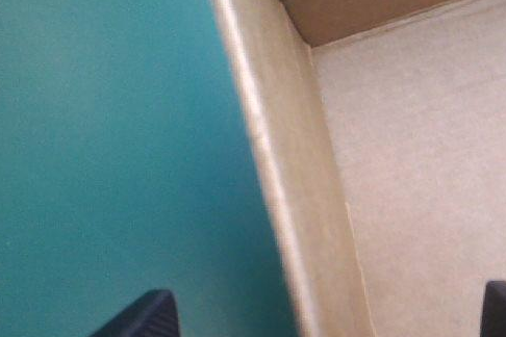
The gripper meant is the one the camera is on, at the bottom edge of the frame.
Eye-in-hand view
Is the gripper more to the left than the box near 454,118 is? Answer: Yes
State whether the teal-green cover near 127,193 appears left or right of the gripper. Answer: For the teal-green cover near 127,193, it's left.
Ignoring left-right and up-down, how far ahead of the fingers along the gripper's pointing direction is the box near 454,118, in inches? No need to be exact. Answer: The box near 454,118: 3in.
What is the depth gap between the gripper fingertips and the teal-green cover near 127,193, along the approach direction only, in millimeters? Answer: 83mm along the approach axis.
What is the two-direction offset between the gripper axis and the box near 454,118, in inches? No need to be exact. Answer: Shift 2in to the right and 1in up.
